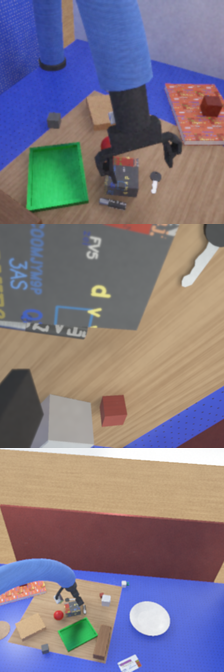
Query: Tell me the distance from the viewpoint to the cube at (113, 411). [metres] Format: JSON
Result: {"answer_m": 0.221}
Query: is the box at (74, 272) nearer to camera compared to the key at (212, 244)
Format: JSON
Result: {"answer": true}
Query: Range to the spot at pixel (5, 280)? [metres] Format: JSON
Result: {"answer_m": 0.097}
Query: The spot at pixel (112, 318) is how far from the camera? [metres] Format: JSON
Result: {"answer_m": 0.117}
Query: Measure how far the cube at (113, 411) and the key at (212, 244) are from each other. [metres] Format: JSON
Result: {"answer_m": 0.158}
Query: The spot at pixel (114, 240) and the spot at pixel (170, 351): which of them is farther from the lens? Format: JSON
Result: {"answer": "spot at pixel (170, 351)"}
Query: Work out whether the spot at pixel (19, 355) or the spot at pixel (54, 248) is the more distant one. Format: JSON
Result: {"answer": "spot at pixel (19, 355)"}
